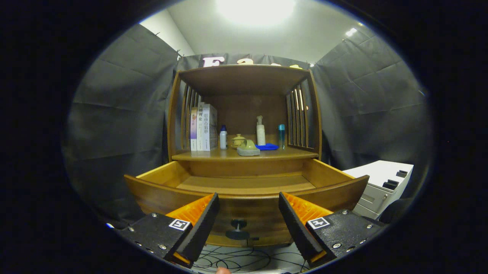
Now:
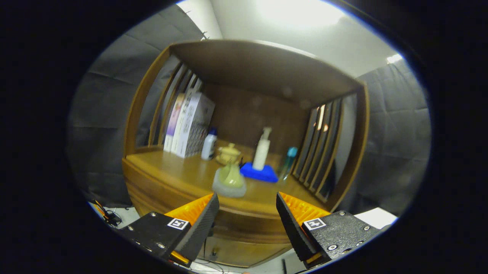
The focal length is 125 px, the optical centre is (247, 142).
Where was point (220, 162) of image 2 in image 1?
[235, 147]
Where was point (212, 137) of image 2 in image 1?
[224, 132]
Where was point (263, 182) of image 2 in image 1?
[269, 150]
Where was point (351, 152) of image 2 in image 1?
[313, 113]
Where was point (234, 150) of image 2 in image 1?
[241, 137]
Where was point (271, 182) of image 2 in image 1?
[274, 149]
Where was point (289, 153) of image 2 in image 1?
[280, 129]
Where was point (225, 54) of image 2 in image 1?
[218, 75]
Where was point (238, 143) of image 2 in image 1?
[242, 132]
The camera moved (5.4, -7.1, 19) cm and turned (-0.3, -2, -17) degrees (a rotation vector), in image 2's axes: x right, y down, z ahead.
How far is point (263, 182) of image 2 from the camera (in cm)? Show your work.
Match in image 1: (269, 150)
Lens distortion: too large to triangulate
Depth ≈ 35.0 cm
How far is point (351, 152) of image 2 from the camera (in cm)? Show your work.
Match in image 1: (313, 113)
Lens distortion: too large to triangulate
Depth ≈ 20.2 cm
